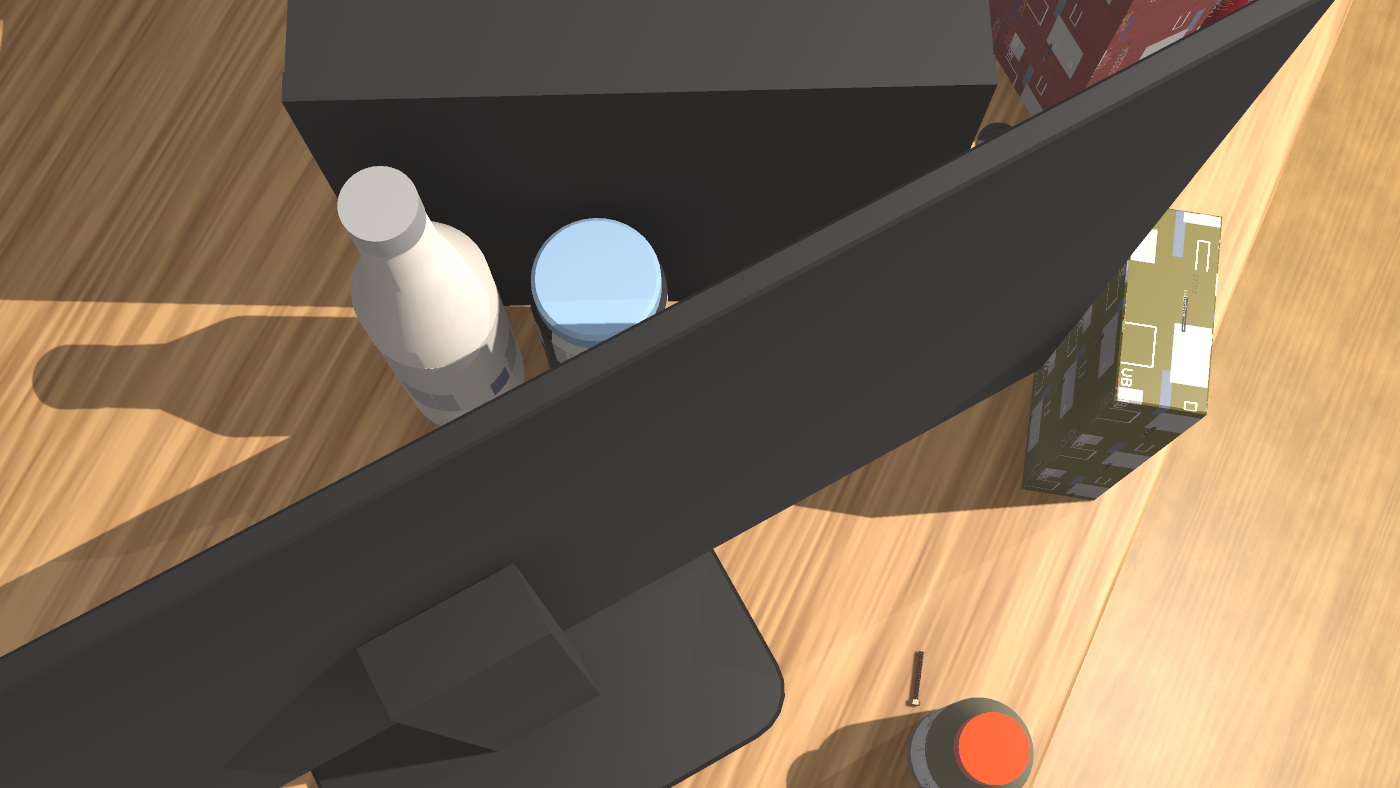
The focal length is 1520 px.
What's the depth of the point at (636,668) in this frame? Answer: 73.8 cm, roughly.
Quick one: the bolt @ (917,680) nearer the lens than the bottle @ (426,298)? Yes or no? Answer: No
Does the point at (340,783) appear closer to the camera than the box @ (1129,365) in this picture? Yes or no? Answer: No
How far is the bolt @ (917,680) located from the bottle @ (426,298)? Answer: Estimated: 30.8 cm.
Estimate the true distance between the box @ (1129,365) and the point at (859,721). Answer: About 23.7 cm, straight-line.
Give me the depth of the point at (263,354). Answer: It's 78.8 cm away.
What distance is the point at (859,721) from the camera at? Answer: It's 74.2 cm away.
